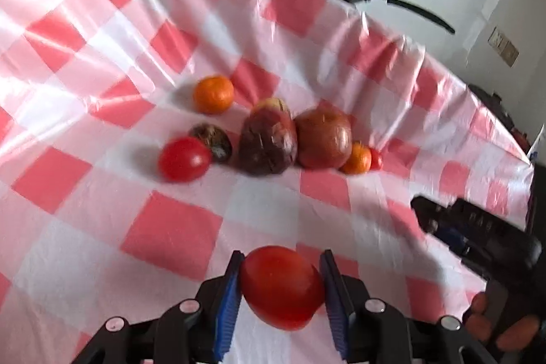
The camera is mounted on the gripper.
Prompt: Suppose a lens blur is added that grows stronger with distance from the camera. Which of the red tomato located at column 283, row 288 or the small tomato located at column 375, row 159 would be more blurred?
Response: the small tomato

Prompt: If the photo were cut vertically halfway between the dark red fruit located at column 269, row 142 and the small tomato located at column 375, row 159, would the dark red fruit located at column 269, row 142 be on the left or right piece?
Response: left

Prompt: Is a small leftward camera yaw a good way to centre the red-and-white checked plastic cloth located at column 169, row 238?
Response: yes

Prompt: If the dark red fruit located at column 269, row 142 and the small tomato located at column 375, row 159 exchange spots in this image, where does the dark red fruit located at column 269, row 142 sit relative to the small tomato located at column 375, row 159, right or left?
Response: right

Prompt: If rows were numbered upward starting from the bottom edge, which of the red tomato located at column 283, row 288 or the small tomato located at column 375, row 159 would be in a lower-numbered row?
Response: the red tomato

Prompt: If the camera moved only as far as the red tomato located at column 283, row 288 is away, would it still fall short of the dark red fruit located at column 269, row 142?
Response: yes

